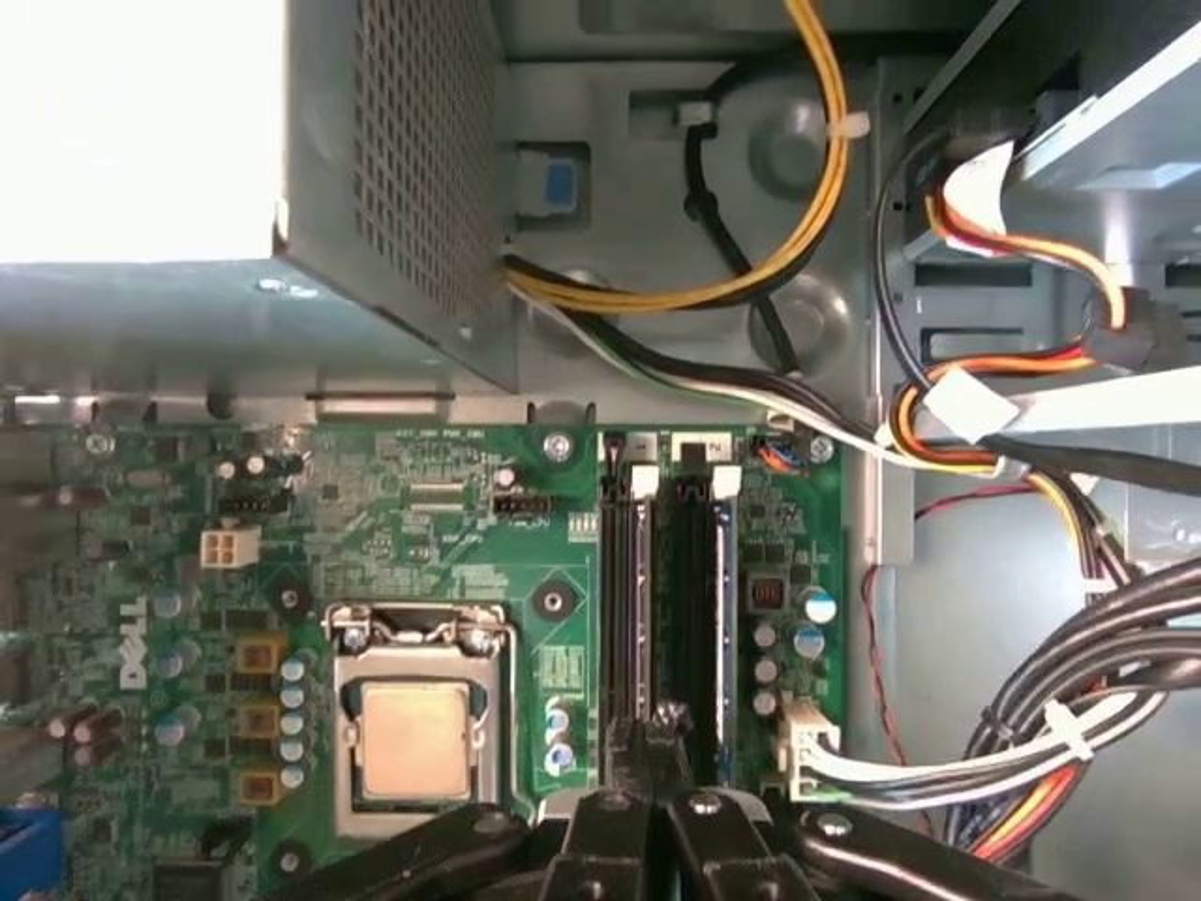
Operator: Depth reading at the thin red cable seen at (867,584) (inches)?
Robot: 8.3 in
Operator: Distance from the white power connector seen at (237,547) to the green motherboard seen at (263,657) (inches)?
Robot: 1.3 in
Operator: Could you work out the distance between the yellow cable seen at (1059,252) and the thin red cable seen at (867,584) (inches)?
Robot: 4.2 in
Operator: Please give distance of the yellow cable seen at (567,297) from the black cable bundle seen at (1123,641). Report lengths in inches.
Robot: 5.7 in
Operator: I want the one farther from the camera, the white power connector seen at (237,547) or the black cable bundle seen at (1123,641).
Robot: the white power connector
